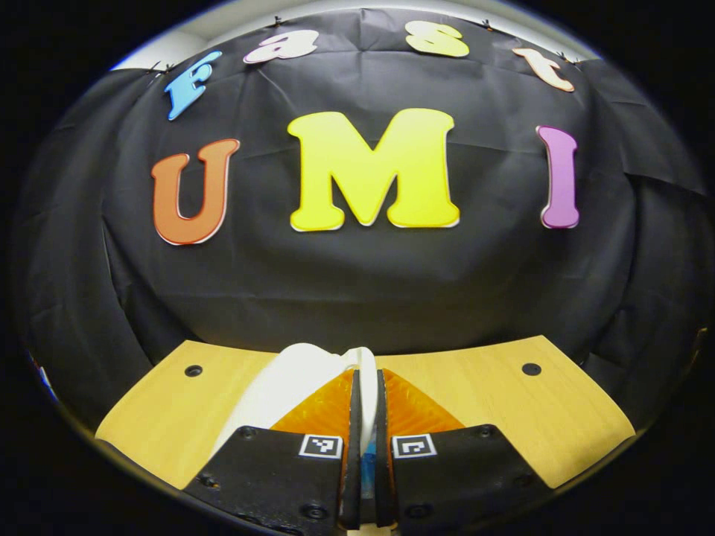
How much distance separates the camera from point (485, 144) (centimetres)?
39.3 cm
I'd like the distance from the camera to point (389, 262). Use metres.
0.471 m
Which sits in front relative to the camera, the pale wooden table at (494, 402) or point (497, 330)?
The pale wooden table at (494, 402)
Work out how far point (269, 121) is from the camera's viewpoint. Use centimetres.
41.6 cm
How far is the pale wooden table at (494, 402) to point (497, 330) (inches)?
9.0 in
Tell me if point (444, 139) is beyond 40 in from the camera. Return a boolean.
False
